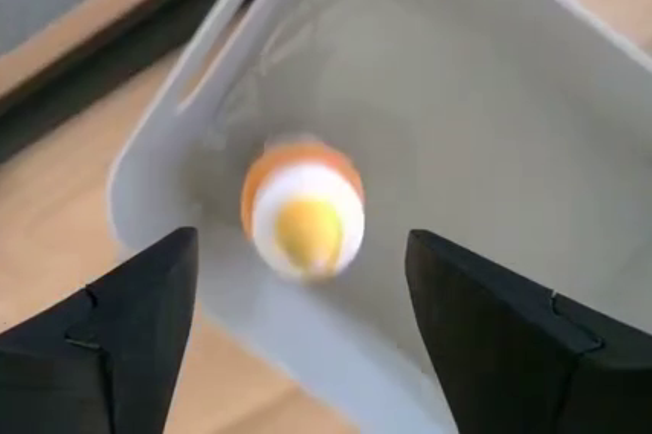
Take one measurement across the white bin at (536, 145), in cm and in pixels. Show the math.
Physical size ≈ 13.9 cm
Opposite edges: (308, 390), (582, 8)
Apparent size = √((582 - 308)² + (390 - 8)²) = 470 px
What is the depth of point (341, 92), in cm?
20.6
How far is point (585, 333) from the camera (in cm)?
6.2
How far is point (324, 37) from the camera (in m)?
0.203
